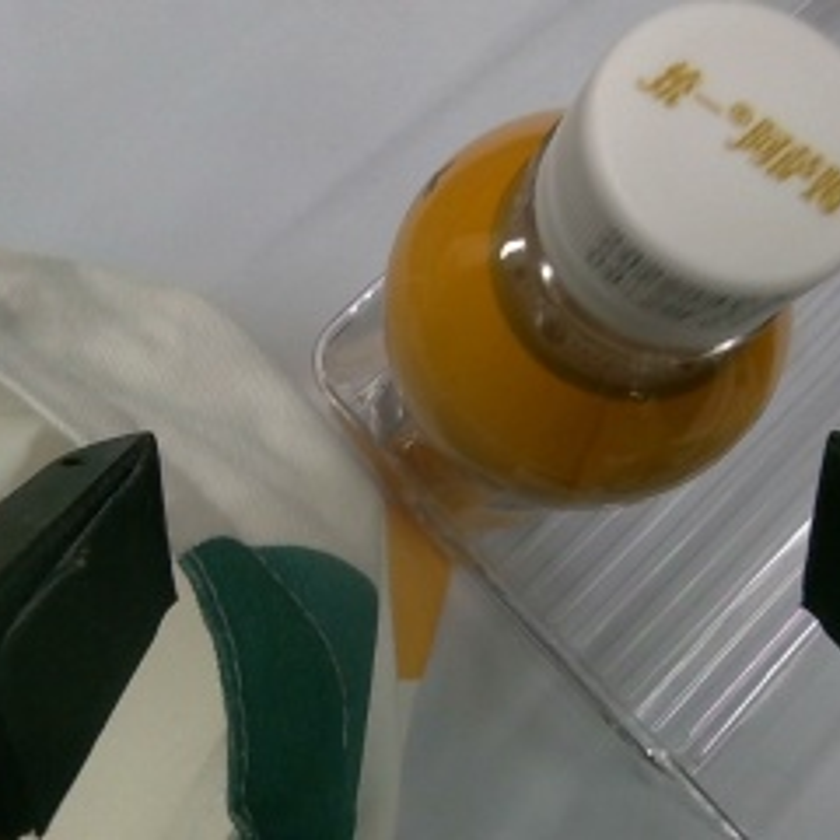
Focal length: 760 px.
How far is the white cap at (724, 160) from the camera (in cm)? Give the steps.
Actual span ≈ 3.2 cm
Edges: (583, 302), (835, 49)
Apparent span = √((835 - 583)² + (302 - 49)²) = 357 px
Distance = focal length × actual span / apparent span = 760 × 3.2 / 357 = 6.8 cm
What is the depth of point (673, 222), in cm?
6.5
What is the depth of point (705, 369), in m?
0.090
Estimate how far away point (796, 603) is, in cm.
23.0
